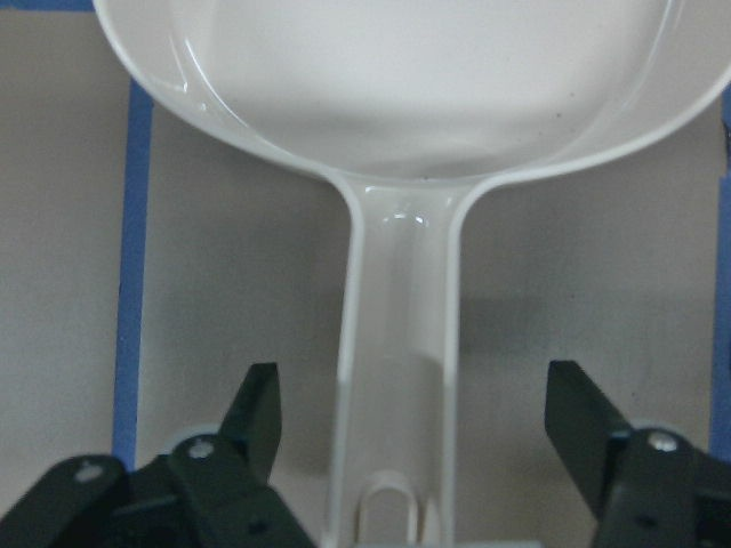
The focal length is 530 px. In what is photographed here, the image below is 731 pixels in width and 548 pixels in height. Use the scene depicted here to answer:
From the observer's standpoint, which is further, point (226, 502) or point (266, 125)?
point (266, 125)

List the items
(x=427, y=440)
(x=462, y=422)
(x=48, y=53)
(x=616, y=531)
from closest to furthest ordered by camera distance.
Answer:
(x=616, y=531) → (x=427, y=440) → (x=462, y=422) → (x=48, y=53)

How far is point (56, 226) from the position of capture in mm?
220

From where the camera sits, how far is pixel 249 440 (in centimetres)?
11.1

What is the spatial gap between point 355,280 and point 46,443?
0.509 feet

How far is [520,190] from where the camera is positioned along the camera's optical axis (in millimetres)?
217

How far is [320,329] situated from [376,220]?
0.248 feet

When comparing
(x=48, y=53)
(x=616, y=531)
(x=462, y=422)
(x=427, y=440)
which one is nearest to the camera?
(x=616, y=531)

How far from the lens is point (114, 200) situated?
221 millimetres

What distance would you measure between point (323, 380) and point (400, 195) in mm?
91

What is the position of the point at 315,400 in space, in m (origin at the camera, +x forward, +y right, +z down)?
(0.208, -0.022, 0.050)

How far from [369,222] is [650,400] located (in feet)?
0.453

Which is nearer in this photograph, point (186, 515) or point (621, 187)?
point (186, 515)

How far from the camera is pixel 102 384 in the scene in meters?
0.212

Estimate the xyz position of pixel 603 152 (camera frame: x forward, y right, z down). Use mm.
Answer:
(177, 78, -40)

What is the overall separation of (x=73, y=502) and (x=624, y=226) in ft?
0.674

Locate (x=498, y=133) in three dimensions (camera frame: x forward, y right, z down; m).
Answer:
(0.213, 0.052, -0.056)

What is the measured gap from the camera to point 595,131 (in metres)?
0.206

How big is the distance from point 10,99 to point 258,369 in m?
0.186

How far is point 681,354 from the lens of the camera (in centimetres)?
20.7

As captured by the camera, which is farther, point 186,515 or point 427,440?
point 427,440

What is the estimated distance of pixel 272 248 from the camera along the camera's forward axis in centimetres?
21.7

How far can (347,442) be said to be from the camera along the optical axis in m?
0.140
